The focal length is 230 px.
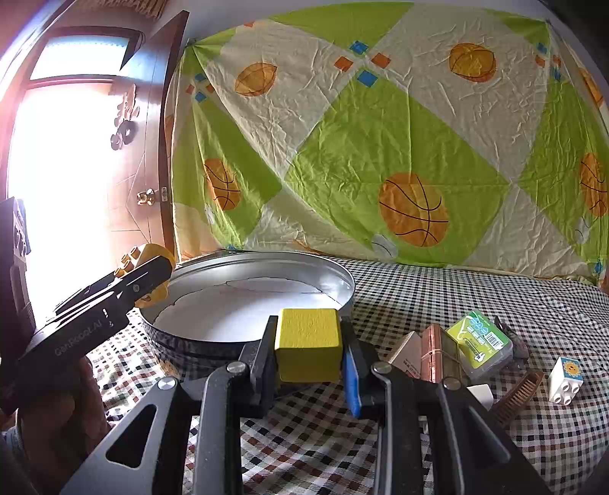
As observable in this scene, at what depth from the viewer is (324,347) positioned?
89 millimetres

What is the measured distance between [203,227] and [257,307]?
1.654 feet

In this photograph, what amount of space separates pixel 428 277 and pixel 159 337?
45.8 centimetres

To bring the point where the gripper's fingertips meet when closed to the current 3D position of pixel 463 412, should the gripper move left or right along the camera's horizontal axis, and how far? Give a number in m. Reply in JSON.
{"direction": "right", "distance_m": 0.045}

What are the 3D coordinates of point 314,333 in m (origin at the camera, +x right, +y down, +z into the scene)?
(0.003, 0.030, 0.096)

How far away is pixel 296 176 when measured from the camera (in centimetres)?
53.9

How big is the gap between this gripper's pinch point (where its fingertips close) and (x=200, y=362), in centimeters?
9.9

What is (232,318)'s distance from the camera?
30.4 cm

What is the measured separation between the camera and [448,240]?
1.436 feet

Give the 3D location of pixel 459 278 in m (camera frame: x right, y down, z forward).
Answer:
(0.315, 0.034, 0.411)

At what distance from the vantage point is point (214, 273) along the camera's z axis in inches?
15.20

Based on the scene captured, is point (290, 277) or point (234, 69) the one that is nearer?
point (290, 277)

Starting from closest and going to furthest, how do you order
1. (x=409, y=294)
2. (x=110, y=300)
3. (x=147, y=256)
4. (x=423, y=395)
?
(x=423, y=395) < (x=110, y=300) < (x=147, y=256) < (x=409, y=294)

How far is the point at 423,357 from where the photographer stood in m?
0.172

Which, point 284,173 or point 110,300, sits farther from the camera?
point 284,173

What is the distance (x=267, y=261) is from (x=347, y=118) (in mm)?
355

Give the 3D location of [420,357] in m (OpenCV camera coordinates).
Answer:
(0.098, 0.083, 0.175)

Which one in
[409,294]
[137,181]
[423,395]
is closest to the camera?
[423,395]

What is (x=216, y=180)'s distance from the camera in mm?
619

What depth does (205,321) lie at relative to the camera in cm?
29.2

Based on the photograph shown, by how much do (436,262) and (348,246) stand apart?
217 millimetres

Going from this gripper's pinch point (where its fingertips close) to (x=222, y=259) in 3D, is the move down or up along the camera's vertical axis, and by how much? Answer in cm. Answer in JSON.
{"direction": "up", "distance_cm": 4.1}

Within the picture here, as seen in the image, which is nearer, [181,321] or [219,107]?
[181,321]

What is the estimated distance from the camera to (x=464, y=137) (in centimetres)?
35.3

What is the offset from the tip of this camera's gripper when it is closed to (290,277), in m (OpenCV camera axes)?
(-0.030, -0.010, 0.274)

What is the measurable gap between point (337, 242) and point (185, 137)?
1.989ft

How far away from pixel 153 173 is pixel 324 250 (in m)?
0.691
